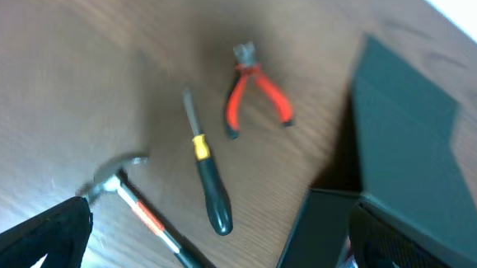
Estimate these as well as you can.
Q1. you're the gripper. is the pliers less than 0.1 m from your fingertips? (Y/N)
A1. N

Q2. In the photo, does the hammer appear to the left of the hand? (Y/N)
A2. Y

Q3. How long is a straight line from the fingertips to the screwdriver? Answer in a sentence.
A3. Distance is 0.168 m.

Q4. depth from camera for the hammer
Tell me briefly.
A4. Around 0.242 m.

